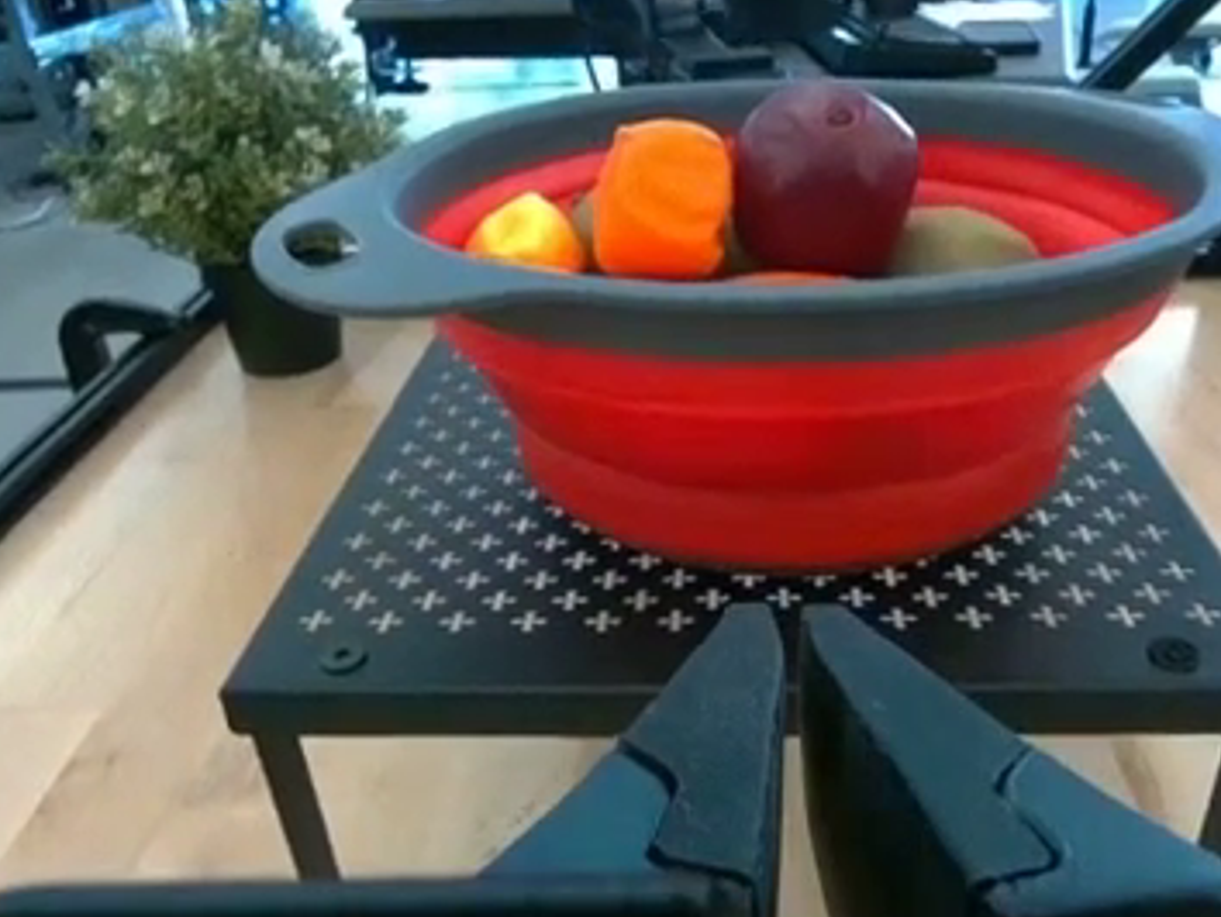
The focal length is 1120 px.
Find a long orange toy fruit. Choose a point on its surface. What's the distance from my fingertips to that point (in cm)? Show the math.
Where the fingertips would meet: at (782, 644), depth ~ 11.0 cm
Long orange toy fruit: at (663, 174), depth ~ 25.9 cm
Ahead = object depth - fingertip depth = 25.9 - 11.0 = 14.9 cm
Right of the fingertips ~ -1.3 cm
Down from the fingertips ~ -8.3 cm
Total distance = sqrt(ahead**2 + right**2 + down**2) = sqrt(14.9**2 + (-1.3)**2 + (-8.3)**2) = 17.1 cm
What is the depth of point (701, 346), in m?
0.197
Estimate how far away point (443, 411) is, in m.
0.340
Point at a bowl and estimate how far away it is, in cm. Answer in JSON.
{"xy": [774, 425], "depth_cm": 21.1}
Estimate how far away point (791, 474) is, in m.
0.225
